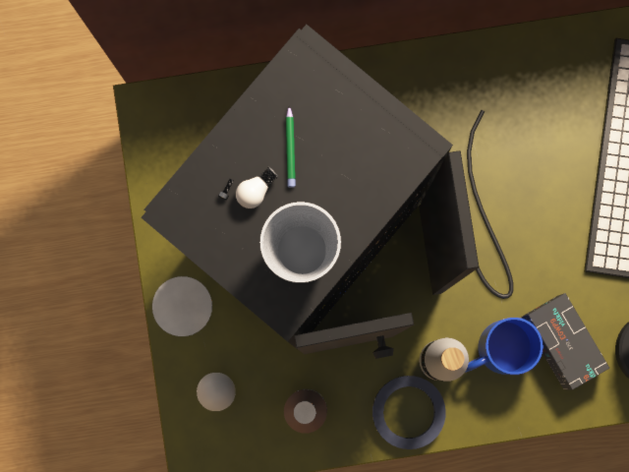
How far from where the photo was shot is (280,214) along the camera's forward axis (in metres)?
1.497

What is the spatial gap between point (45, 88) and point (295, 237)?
4.534ft

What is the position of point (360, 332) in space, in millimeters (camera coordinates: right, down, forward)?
(51, 108, 1574)

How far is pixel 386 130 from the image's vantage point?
1.596 metres

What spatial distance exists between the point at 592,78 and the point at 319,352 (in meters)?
0.586

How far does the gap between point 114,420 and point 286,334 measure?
4.152 ft

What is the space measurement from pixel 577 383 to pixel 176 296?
603mm

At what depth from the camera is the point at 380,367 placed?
2.094 m

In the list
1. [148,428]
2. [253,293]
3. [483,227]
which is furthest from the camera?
[148,428]

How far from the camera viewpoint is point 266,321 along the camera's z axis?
157.5 cm

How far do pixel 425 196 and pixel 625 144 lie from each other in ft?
1.137

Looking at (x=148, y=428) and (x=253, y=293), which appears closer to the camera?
(x=253, y=293)

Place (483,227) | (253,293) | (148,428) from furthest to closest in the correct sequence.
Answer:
(148,428) → (483,227) → (253,293)

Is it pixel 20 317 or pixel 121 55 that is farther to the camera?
pixel 20 317

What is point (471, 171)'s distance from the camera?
6.937 ft

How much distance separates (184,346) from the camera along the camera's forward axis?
2.100m

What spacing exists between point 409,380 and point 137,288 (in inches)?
34.48

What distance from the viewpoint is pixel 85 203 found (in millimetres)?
2802

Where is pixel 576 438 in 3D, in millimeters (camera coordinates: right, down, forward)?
(512, 395, 2748)

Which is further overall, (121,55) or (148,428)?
(148,428)

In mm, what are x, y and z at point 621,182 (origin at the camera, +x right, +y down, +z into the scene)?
(460, -80, 2103)

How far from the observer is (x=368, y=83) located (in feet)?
5.251

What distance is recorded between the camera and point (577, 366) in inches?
79.37
